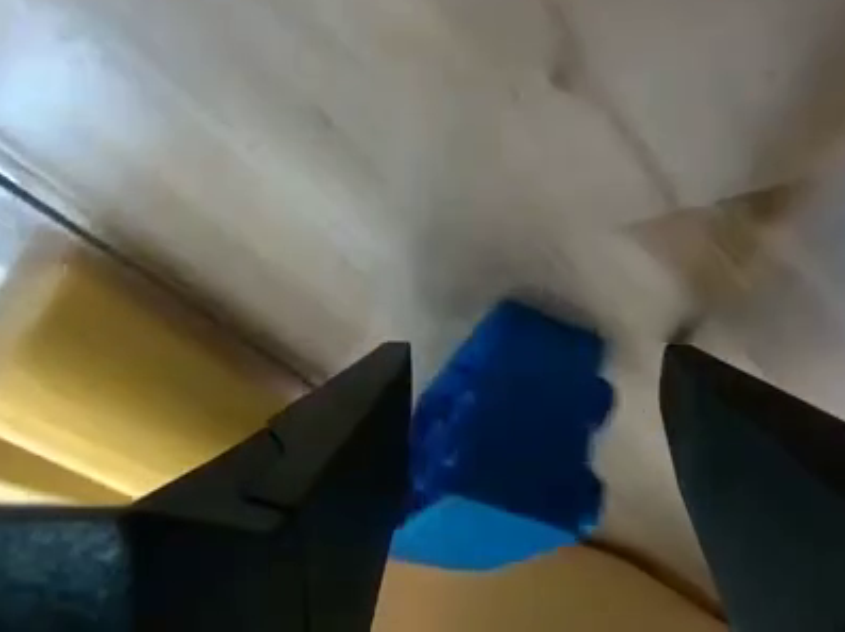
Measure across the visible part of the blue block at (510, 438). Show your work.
Physical span: about 4.2 cm
Edges: (489, 568), (533, 308)
Apparent span = sqrt((533 - 489)^2 + (568 - 308)^2) = 264 px
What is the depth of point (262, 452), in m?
0.068
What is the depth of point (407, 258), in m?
0.103
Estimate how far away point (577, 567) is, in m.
0.189
